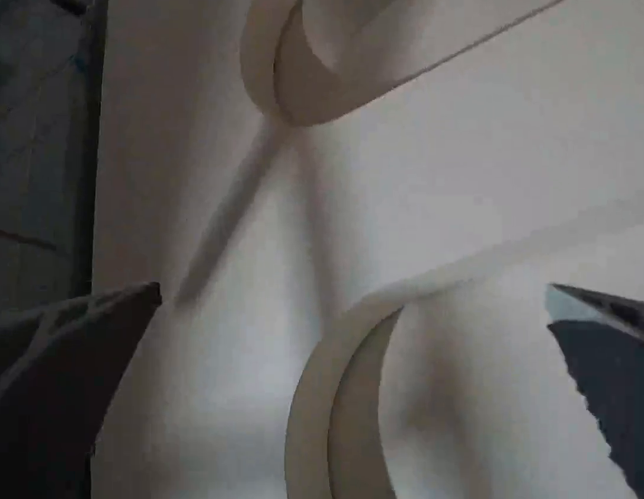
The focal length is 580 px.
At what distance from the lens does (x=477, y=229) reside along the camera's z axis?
1.27 m

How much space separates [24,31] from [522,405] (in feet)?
13.89

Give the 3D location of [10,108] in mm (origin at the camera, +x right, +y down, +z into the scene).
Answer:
(-2125, -902, 3764)

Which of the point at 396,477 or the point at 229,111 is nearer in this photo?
the point at 396,477

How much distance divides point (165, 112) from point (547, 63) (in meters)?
1.39

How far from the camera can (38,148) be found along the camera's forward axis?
345.7 cm

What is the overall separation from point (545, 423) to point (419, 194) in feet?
1.92

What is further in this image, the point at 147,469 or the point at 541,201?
the point at 147,469

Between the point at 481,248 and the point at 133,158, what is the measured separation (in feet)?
4.60

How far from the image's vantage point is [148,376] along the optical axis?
182.7 cm

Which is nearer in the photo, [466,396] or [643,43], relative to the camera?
[643,43]

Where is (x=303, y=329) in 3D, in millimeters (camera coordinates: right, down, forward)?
(-50, 208, 1506)

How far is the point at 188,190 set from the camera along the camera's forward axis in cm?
189.5

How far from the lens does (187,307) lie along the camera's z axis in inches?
70.08

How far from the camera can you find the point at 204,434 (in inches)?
64.51

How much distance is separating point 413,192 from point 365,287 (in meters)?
0.26

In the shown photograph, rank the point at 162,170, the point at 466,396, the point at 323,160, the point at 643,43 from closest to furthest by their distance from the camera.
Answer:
the point at 643,43
the point at 466,396
the point at 323,160
the point at 162,170

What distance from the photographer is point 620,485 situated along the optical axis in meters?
1.18

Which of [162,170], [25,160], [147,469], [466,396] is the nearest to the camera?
[466,396]

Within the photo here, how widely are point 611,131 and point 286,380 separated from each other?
3.177 feet

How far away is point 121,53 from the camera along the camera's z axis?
238.2 centimetres

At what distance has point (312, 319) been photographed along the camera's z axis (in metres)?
1.50

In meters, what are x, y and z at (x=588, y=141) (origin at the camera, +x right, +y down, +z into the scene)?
(0.560, -0.213, 1.154)
